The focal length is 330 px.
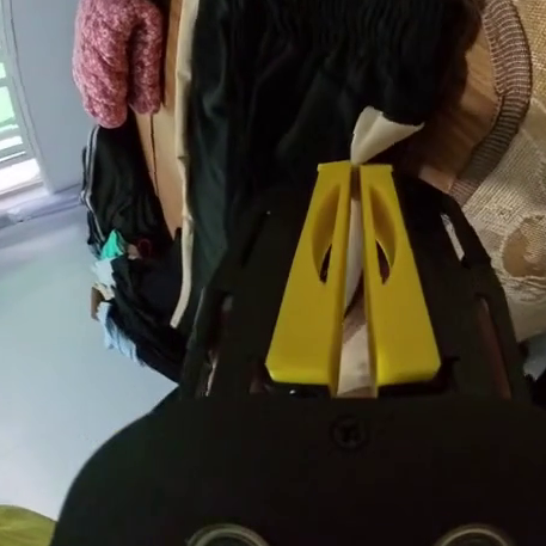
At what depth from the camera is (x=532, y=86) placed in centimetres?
10.8

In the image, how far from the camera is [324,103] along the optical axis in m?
0.205

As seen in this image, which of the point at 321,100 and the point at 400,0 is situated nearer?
the point at 400,0

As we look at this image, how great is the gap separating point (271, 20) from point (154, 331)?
124.3 centimetres

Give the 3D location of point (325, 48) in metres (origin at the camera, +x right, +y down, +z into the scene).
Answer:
(0.030, -0.153, 0.192)

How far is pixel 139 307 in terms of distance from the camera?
49.19 inches

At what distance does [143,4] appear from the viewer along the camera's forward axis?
1.665 ft

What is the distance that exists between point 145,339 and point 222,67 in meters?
1.178

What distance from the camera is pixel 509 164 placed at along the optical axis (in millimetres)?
142

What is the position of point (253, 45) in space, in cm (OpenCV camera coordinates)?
(-2.7, -19.6, 25.2)

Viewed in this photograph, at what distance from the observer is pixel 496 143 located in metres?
0.142

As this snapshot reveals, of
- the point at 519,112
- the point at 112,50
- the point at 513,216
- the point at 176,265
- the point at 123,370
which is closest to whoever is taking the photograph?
the point at 519,112

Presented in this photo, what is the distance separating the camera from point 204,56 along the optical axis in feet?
1.346

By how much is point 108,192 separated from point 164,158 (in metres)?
0.501

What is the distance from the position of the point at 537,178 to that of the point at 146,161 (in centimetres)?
131.3

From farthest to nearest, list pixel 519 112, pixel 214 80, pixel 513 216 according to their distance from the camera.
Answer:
pixel 214 80, pixel 513 216, pixel 519 112

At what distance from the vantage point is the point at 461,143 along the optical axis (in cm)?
16.2

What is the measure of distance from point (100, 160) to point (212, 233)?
81.4 cm

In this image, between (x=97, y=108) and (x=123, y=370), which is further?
(x=123, y=370)

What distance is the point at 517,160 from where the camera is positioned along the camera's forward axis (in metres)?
0.136

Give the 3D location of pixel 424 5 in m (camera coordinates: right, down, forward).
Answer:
(0.074, -0.137, 0.120)

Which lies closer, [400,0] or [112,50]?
[400,0]

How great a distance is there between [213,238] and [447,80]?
61.8 centimetres
